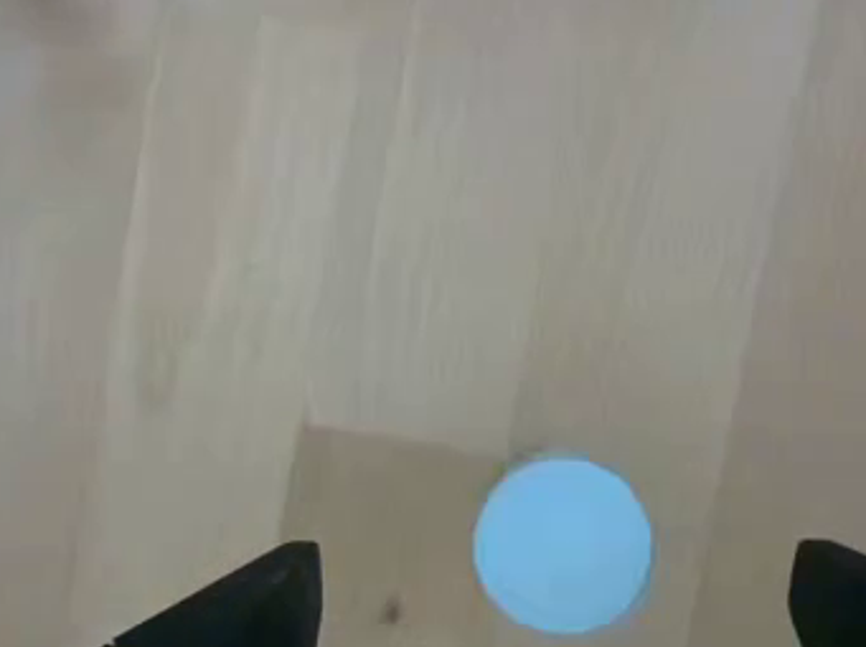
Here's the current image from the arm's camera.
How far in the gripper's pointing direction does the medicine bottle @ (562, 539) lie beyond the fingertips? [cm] Roughly 1.2 cm.
